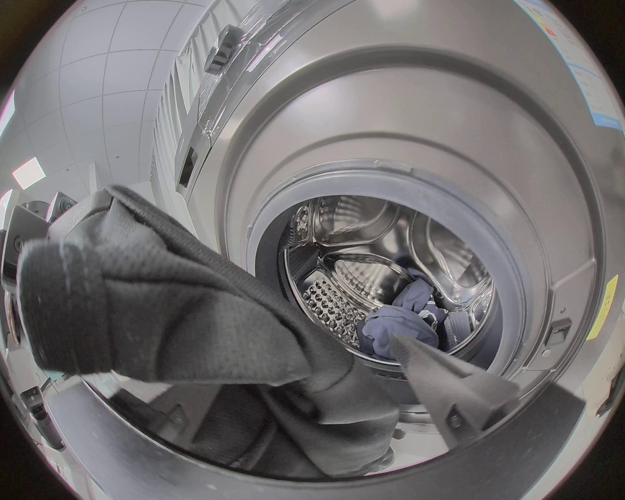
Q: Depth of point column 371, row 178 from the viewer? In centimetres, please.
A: 9.1 centimetres
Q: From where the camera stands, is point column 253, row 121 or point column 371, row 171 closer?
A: point column 371, row 171
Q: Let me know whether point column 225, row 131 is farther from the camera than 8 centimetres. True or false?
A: true
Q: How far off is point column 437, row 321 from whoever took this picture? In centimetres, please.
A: 30.3 centimetres
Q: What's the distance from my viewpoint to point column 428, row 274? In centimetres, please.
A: 34.0 centimetres
